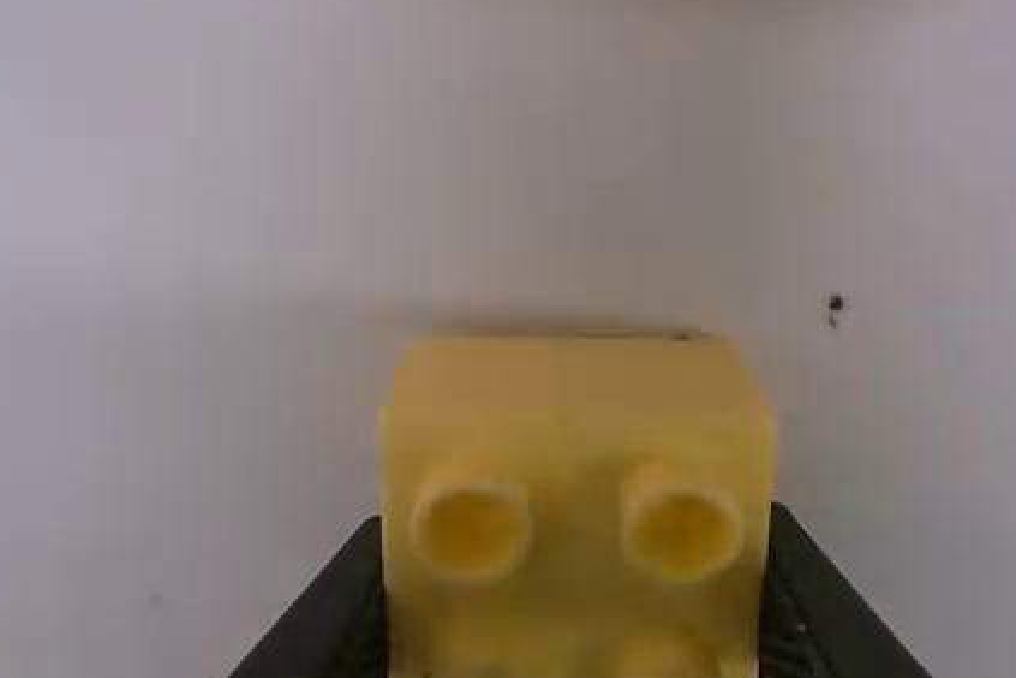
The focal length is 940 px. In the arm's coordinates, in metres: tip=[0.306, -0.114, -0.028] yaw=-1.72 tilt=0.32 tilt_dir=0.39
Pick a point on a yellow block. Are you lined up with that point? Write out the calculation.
Yellow block: pixel (572, 409)
Where the gripper would land: (573, 563)
Error right in the image: about 0.003 m
Error up in the image: about 0.023 m
Image right, in the arm's axes = (cos(yaw), sin(yaw)) = (cos(-1.72), sin(-1.72)) = (-0.149, -0.989)
Image up, in the arm's axes = (-sin(yaw), cos(yaw)) = (0.989, -0.149)
Move = error right * image right + error up * image up = 0.003 * (-0.149, -0.989) + 0.023 * (0.989, -0.149) = (0.022, -0.006) m
Goal = tip + move = (0.306, -0.114) + (0.022, -0.006) = (0.328, -0.120) m
Distance to move = sqrt(0.022^2 + (-0.006)^2) = 0.023 m
Lined up (within 0.02 m)? 0.023 >= 0.02, so no
